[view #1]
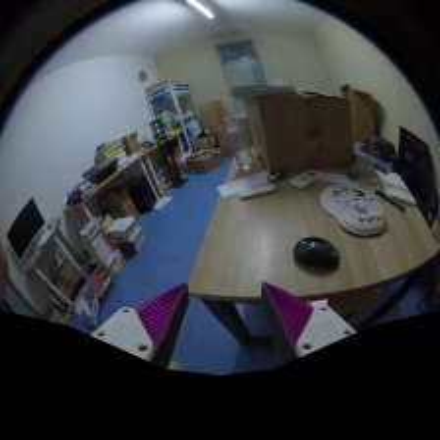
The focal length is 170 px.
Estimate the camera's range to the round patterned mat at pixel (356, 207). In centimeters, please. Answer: 38.4 cm or so.
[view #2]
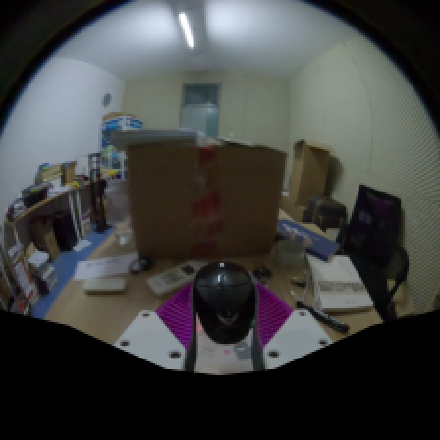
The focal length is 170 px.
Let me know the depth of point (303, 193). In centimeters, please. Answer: Its depth is about 198.5 cm.
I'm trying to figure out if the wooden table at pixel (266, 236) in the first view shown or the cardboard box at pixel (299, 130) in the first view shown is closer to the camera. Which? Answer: The wooden table is in front.
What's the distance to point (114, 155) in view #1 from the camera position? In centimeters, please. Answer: Roughly 191.7 cm.
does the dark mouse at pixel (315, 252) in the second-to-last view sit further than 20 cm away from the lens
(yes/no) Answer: Yes.
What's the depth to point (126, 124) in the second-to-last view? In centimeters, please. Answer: 232.7 cm or so.
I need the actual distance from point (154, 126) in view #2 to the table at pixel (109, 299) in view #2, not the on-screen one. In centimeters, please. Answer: I get 403.7 cm.
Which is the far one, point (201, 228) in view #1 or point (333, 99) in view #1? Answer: Point (201, 228) in view #1, I'd say.
